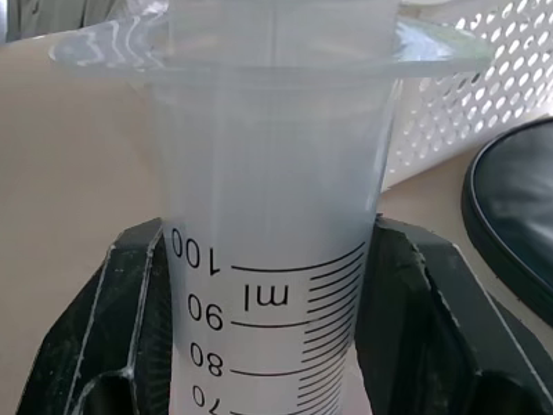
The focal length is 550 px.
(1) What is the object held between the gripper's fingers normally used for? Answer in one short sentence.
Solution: It is used to measure and dispense or draw up liquid.
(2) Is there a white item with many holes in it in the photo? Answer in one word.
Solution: Yes
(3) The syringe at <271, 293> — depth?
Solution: 0.080 m
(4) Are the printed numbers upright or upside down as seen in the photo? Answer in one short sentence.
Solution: The printed numbers are upside down.
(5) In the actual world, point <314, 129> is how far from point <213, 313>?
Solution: 0.032 m
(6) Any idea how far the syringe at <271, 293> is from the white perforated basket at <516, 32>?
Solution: 0.314 m
